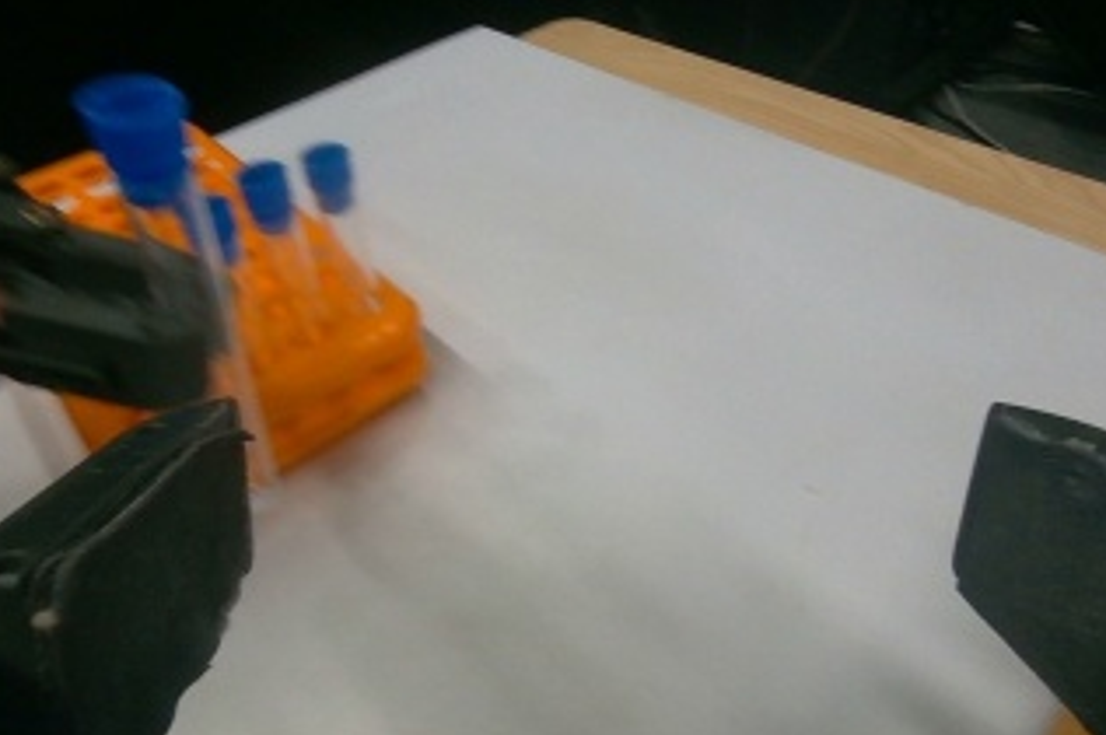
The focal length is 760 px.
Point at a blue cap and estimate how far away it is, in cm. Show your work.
Position in the image: (131, 103)
Edge pixels: (131, 75), (131, 201)
Size in the image = 201 − 75 = 126 px
Real size ≈ 2.2 cm
Distance = focal length × real size / size in the image = 760 × 2.2 / 126 = 13.3 cm
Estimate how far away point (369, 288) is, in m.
0.290
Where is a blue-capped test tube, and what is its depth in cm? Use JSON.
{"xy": [327, 155], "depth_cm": 24.8}
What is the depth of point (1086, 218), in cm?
39.7
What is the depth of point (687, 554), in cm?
25.9
